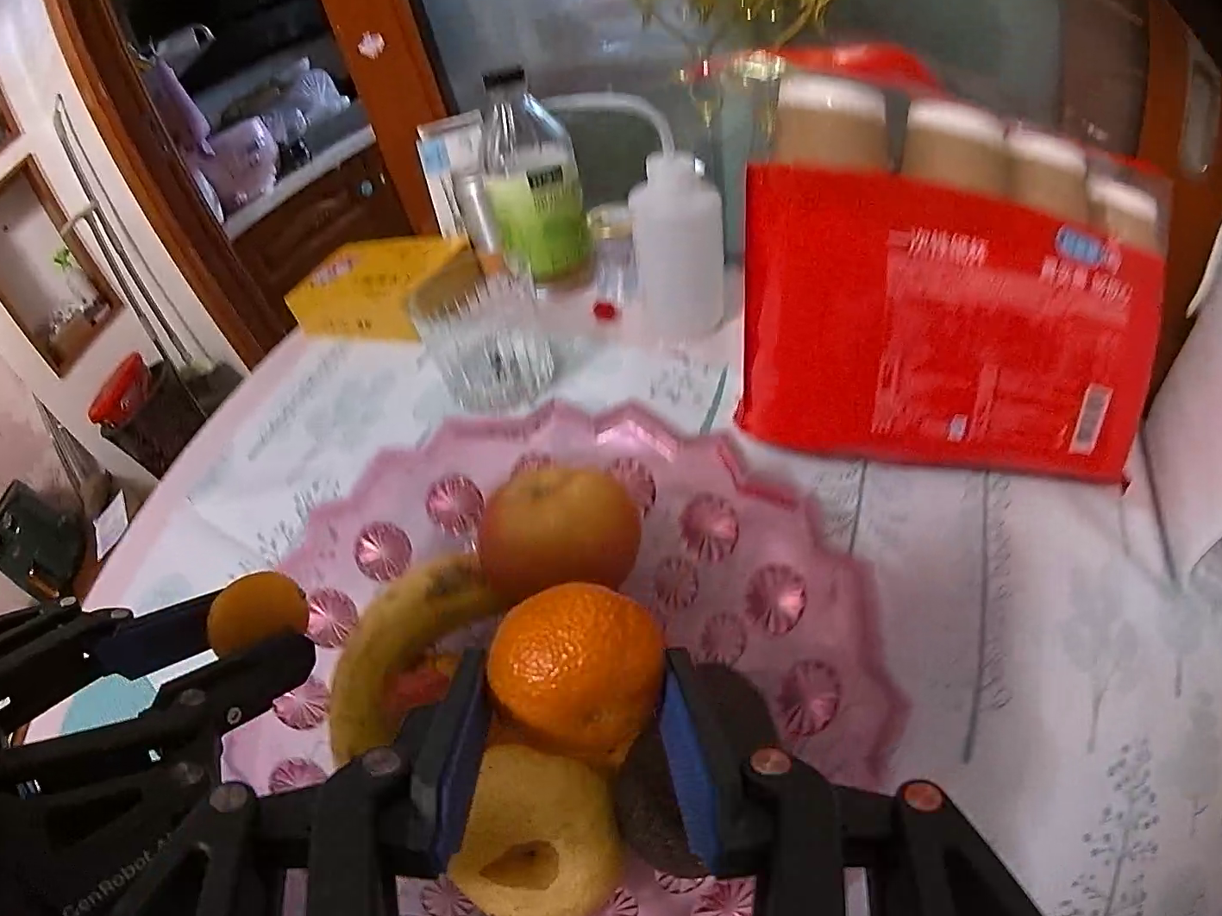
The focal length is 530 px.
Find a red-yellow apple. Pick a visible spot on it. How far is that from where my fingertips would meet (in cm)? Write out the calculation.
Where the fingertips would meet: at (578, 669), depth: about 12.9 cm
Red-yellow apple: at (560, 525), depth: about 19.1 cm
Forward = object depth - fingertip depth = 19.1 - 12.9 = 6.2 cm
Right of the fingertips: about -0.6 cm
Down from the fingertips: about -3.6 cm
Total distance = sqrt(forward^2 + right^2 + down^2) = sqrt(6.2^2 + (-0.6)^2 + (-3.6)^2) = 7.2 cm
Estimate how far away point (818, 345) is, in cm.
22.6
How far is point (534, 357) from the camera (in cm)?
34.6
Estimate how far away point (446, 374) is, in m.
0.349
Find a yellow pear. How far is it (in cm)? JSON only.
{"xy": [538, 854], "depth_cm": 14.6}
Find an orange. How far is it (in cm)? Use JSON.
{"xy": [258, 612], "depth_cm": 14.3}
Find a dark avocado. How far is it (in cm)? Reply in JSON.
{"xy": [659, 811], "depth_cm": 14.5}
